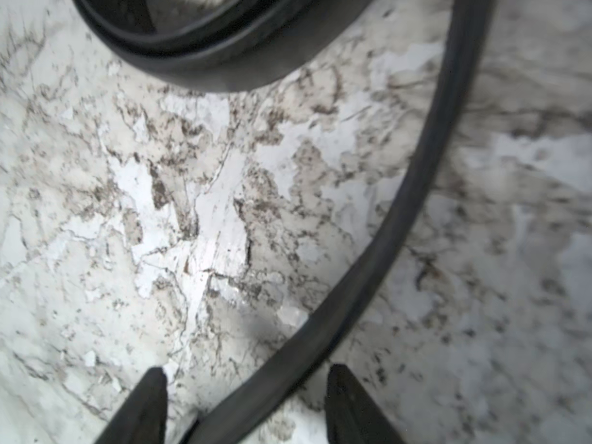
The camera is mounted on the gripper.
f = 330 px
Along the viewing direction, how far away is the point at <106, 230>? I need it in cm. Use a full sentence. -> The range from the camera to the point at <106, 230> is 13.6 cm.
Tell me how far into the scene the point at <121, 306> sits, measured from the camera. I need it in cm. Use a full sentence. -> From the viewpoint of this photo, the point at <121, 306> is 13.8 cm away.
Depth of the point at <443, 365> from the viewer? I need it in cm. Use a full sentence. -> The image puts the point at <443, 365> at a depth of 10.5 cm.
Answer this for the image: the point at <208, 177> closer to the camera than the point at <427, 24>? -> No
How far does the camera sit from the point at <146, 142>? I need it in cm. Use a full sentence. -> Along the camera's viewing axis, the point at <146, 142> is 12.6 cm out.
Say how far the point at <443, 365> is from the point at <208, 177>. I need it in cm. Use a full sentence. -> The distance from the point at <443, 365> to the point at <208, 177> is 9.3 cm.
Quick one: depth of the point at <90, 160>? I need it in cm. Use a full sentence. -> Seen from the camera, the point at <90, 160> lies at a depth of 13.5 cm.
Estimate how far the point at <121, 306> lies from the point at <427, 24> in the physical scene. I need it in cm. Use a full sentence. -> As the crow flies, the point at <427, 24> to the point at <121, 306> is 15.0 cm.
